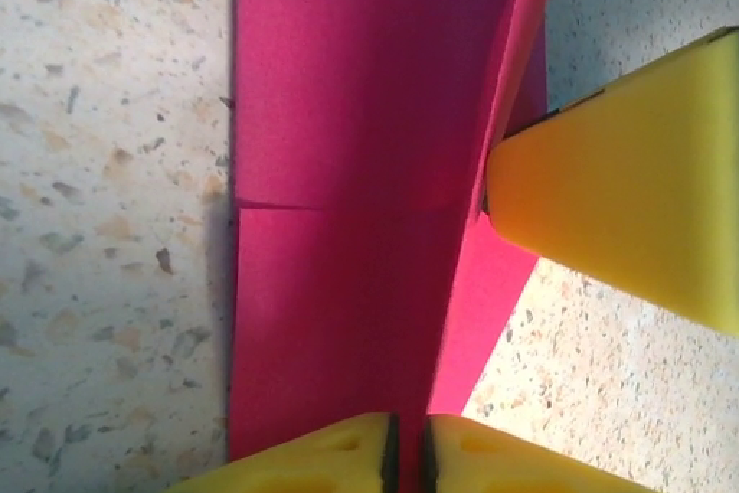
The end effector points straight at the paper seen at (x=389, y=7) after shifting 5 millimeters to the left and 63 millimeters up.
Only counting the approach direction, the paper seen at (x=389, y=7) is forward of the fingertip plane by 47 millimeters.
